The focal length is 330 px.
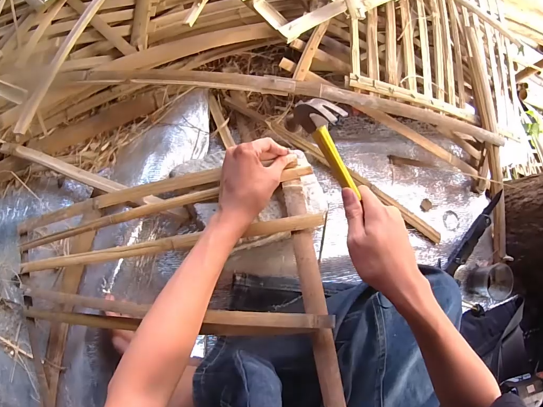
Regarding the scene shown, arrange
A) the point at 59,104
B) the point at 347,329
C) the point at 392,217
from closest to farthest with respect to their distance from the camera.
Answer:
the point at 392,217
the point at 347,329
the point at 59,104

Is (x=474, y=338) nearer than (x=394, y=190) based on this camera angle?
Yes

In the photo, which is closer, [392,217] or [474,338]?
[392,217]

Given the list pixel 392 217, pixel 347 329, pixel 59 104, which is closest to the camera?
pixel 392 217

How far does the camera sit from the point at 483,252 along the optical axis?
0.570 meters

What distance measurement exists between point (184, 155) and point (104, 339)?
0.343 meters

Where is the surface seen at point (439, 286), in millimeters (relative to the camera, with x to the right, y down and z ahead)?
(249, 122, 425)

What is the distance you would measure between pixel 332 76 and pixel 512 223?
1.658 feet

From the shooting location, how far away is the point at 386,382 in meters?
0.381

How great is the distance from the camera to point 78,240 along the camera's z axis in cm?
50.1

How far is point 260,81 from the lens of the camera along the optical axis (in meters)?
0.481

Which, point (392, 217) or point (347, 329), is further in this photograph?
point (347, 329)

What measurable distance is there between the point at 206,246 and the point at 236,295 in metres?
0.158

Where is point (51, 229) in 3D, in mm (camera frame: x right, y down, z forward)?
(-413, 41, 502)

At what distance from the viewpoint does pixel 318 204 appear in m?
0.482

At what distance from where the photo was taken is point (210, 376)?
413 millimetres

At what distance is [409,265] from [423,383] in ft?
0.744

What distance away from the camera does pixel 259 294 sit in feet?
1.646

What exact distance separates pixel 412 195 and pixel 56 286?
0.693m

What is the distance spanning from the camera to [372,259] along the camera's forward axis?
0.320 metres

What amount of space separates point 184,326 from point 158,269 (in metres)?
0.217

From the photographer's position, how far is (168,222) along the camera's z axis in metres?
0.538

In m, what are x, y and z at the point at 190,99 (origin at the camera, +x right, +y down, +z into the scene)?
(-0.165, -0.210, 0.617)
